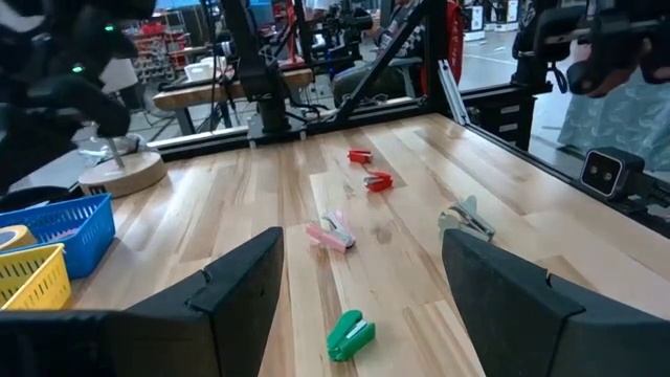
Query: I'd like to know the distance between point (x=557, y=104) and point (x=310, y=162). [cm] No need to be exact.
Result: 250
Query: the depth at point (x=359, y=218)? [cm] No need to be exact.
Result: 43
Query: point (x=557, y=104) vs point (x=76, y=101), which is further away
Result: point (x=557, y=104)
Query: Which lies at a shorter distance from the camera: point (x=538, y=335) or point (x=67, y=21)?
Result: point (x=538, y=335)
